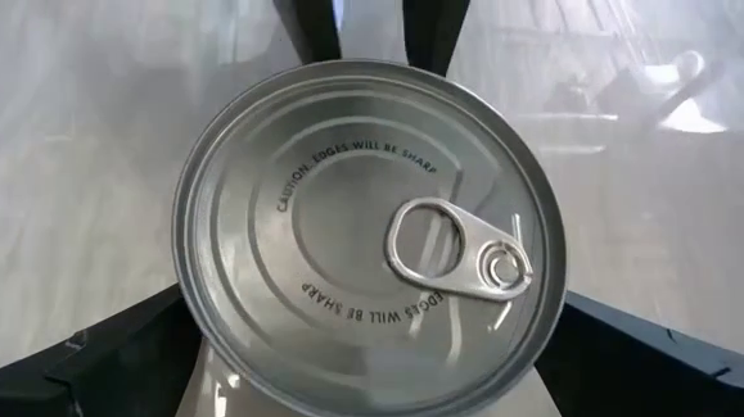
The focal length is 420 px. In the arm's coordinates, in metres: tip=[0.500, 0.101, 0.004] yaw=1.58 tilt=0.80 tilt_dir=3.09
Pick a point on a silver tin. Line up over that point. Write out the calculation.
Silver tin: at (354, 136)
Where the gripper would land: (371, 302)
Error right in the image ≈ -0.008 m
Error up in the image ≈ 0.026 m
Image right, in the arm's axes = (cos(yaw), sin(yaw)) = (cos(1.58), sin(1.58)) = (-0.009, 1.000)
Image up, in the arm's axes = (-sin(yaw), cos(yaw)) = (-1.000, -0.009)
Move = error right · image right + error up · image up = -0.008 · (-0.009, 1.000) + 0.026 · (-1.000, -0.009) = (-0.026, -0.008) m
Target = tip + move = (0.500, 0.101) + (-0.026, -0.008) = (0.474, 0.093) m
Length of the move = √((-0.026)² + (-0.008)²) = 0.027 m
Lined up before the move (within 0.02 m)? 0.027 ≥ 0.02, so no
